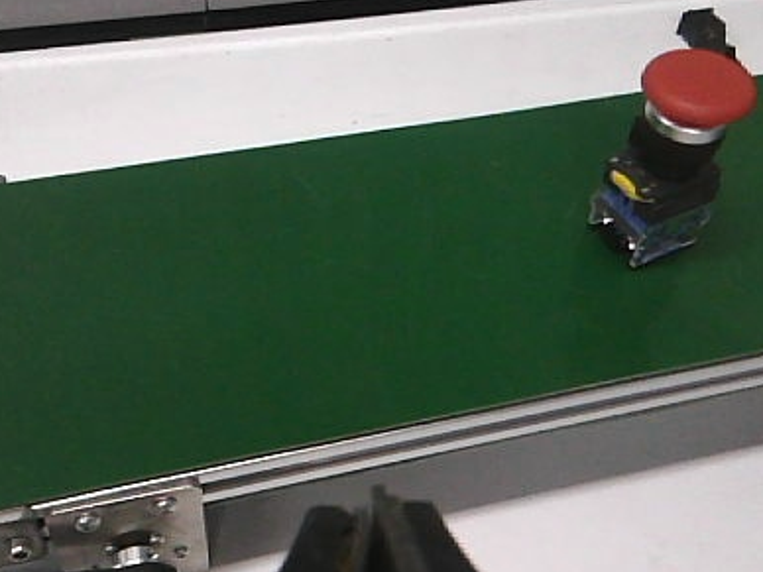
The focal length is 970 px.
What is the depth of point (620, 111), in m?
0.441
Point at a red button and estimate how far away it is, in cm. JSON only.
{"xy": [699, 87], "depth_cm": 32.6}
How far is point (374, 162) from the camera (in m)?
0.413
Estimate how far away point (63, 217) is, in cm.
38.4
